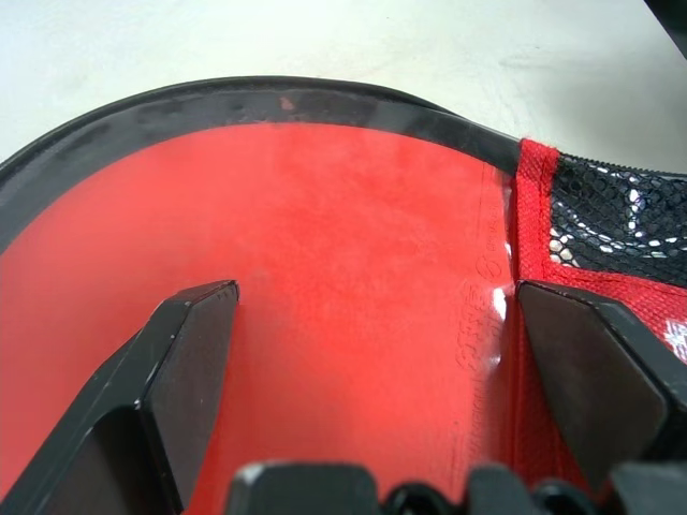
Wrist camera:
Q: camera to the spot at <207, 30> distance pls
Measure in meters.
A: Approx. 0.225 meters.
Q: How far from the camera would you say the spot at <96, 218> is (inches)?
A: Approx. 4.8 inches.
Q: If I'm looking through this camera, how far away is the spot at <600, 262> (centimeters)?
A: Approx. 11.0 centimeters.
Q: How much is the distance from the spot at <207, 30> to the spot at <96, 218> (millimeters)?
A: Approx. 152 millimeters.
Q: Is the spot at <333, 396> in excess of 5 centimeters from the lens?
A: Yes.
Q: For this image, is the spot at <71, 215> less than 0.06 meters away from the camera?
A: No.
